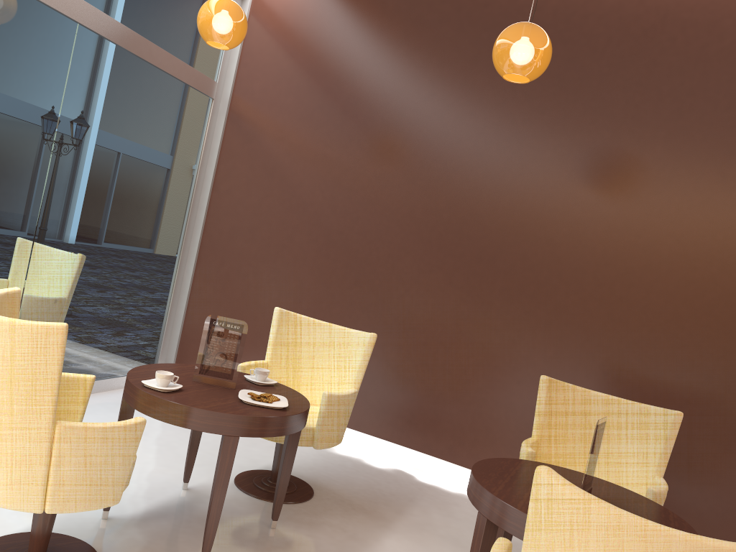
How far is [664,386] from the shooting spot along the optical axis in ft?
13.4

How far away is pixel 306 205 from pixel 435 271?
4.07 feet

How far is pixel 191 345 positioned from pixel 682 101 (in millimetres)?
4239

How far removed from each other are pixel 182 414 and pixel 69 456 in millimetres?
546

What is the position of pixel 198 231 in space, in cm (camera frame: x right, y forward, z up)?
(-148, 557, 39)

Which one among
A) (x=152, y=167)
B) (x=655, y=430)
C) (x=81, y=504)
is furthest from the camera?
(x=152, y=167)

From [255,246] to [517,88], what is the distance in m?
2.45

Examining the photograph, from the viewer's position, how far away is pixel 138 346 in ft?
17.2

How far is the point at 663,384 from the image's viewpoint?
160 inches

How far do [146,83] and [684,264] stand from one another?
3.93m

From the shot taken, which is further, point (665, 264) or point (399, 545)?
point (665, 264)

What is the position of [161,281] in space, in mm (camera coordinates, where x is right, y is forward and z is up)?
(-1728, 5329, -45)

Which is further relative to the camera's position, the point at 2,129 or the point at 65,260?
the point at 65,260

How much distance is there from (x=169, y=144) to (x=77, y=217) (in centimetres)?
105

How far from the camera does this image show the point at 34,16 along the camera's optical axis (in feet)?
12.2

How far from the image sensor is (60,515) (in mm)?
2895

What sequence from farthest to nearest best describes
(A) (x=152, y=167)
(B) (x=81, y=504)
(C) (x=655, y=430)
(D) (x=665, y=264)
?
(A) (x=152, y=167) → (D) (x=665, y=264) → (C) (x=655, y=430) → (B) (x=81, y=504)

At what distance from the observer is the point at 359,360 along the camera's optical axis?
3.79 metres

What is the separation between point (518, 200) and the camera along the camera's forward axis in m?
4.64

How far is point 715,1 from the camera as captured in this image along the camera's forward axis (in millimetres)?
4131

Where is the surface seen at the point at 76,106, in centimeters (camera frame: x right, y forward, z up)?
(-189, 413, 110)

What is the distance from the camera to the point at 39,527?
245 cm
